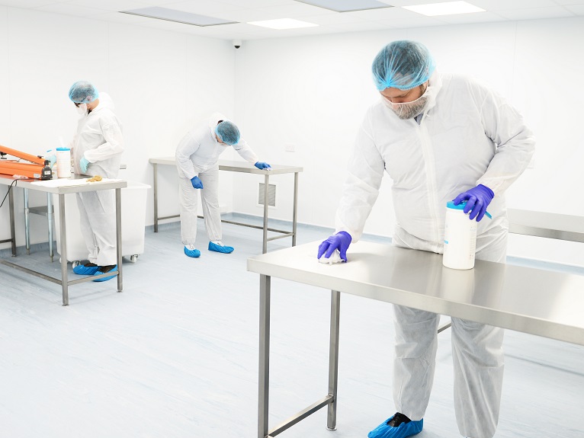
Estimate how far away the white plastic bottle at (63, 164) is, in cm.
382.4
